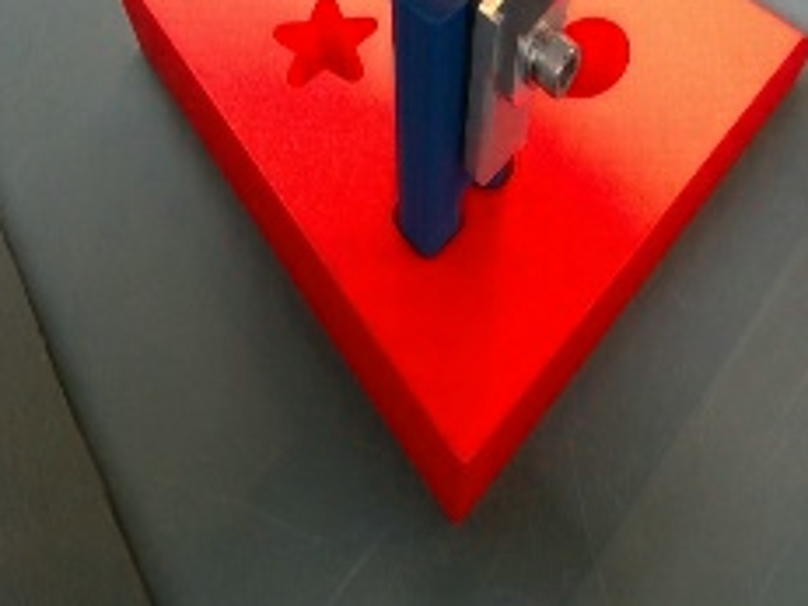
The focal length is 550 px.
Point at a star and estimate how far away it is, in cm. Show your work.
Pixel: (330, 40)
Opposite edges: (286, 45), (372, 34)
Size in the image = sqrt((372 - 286)**2 + (45 - 34)**2) = 87 px
Real size ~ 3.2 cm
Depth = focal length * real size / size in the image = 550 * 3.2 / 87 = 20.2 cm
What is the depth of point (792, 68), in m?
0.227
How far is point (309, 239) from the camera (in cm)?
16.3
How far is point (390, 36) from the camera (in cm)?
20.0
